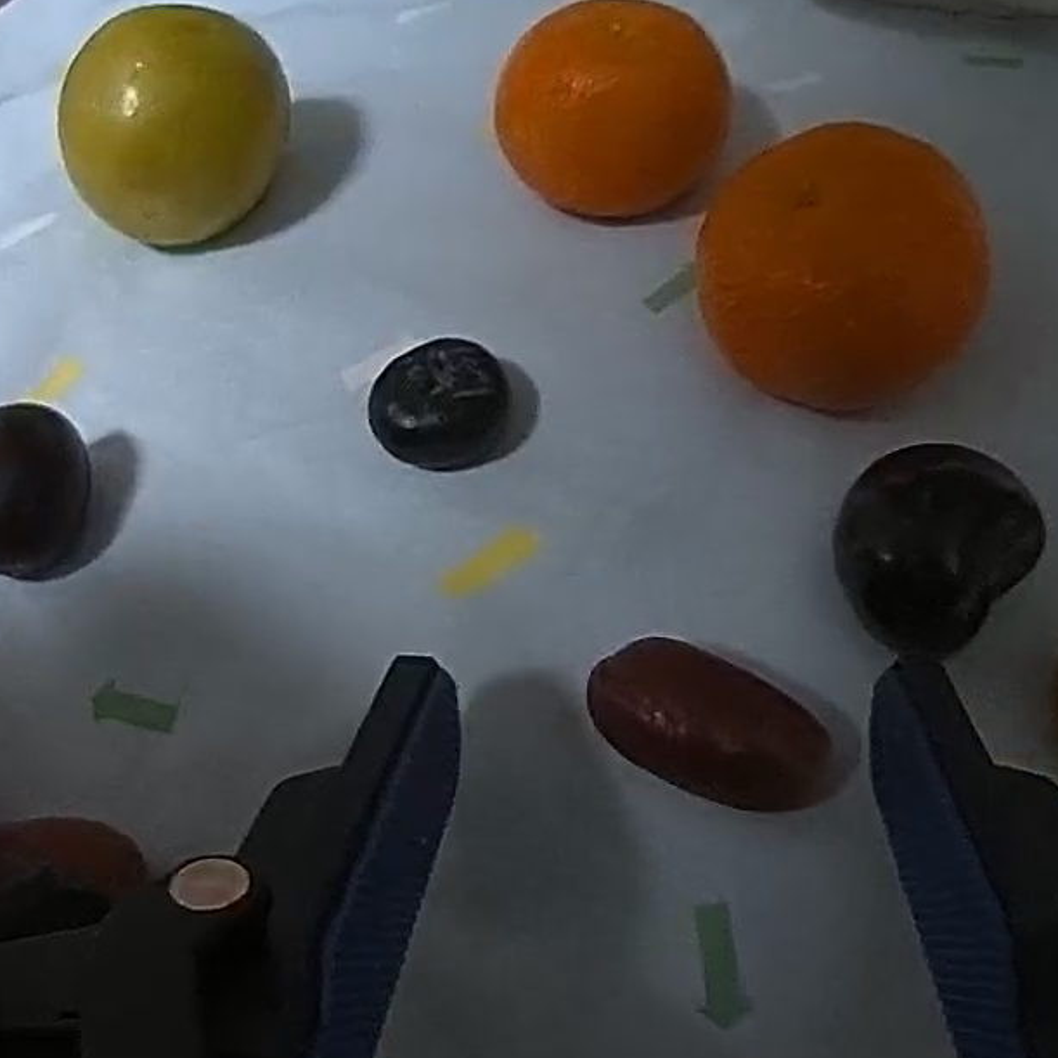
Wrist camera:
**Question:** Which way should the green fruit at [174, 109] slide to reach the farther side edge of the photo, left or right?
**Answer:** right

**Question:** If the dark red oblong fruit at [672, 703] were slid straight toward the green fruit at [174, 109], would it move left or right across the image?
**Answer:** left

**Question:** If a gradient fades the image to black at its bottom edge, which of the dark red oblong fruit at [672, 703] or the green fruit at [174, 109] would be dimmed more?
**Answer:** the dark red oblong fruit

